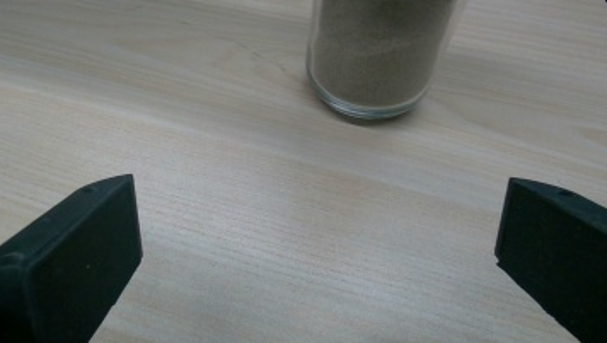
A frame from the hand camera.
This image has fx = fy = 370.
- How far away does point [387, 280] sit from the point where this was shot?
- roughly 173 millimeters
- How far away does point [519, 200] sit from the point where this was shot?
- roughly 89 millimeters
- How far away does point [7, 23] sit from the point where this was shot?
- roughly 282 millimeters
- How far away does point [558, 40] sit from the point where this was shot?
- roughly 337 millimeters
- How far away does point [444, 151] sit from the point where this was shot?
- roughly 233 millimeters
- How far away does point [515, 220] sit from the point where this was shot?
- roughly 91 millimeters
